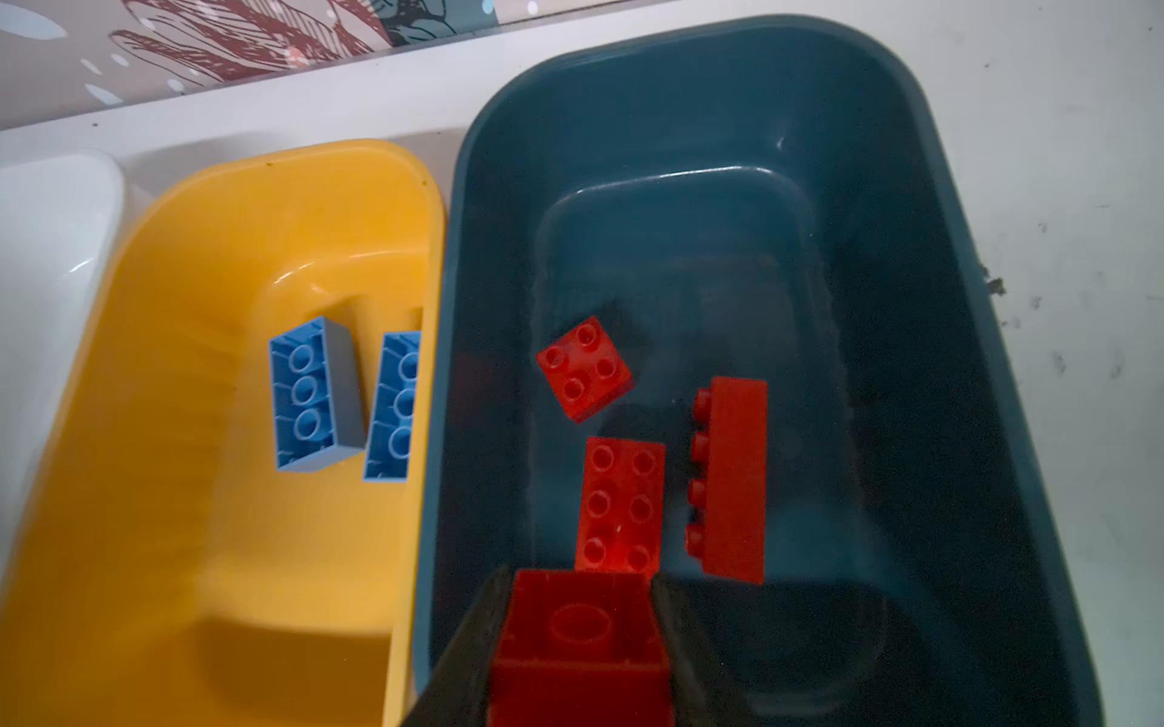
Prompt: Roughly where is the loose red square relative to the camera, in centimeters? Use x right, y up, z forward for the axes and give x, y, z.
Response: (0.2, -0.5, 17.5)

